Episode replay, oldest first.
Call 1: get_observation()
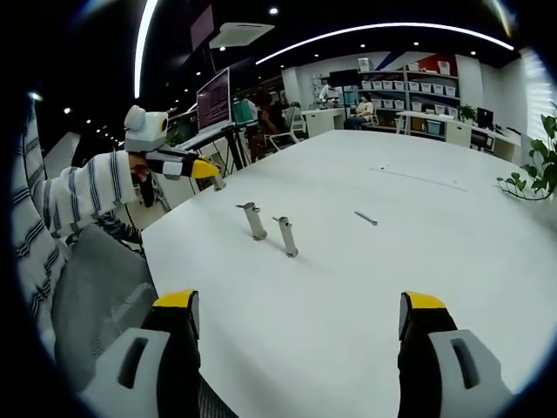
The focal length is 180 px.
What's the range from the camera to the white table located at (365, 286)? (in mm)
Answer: 199
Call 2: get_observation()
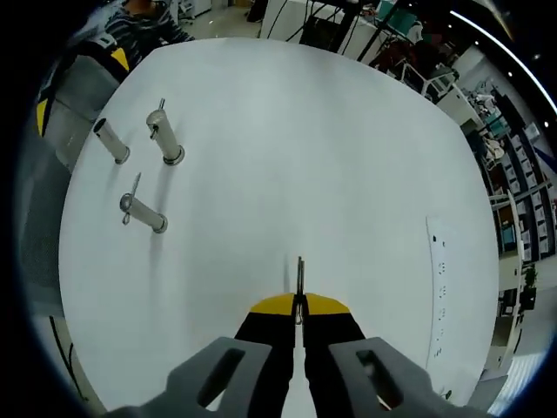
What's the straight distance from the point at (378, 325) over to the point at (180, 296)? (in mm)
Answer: 217
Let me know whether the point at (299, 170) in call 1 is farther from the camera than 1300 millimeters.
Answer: no
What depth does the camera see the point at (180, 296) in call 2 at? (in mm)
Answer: 135
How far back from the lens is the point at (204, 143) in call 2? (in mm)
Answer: 183
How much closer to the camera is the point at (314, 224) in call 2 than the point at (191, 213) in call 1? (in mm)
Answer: 275
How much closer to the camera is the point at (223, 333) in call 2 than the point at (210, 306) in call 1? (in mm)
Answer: 77
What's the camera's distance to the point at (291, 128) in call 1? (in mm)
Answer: 2278
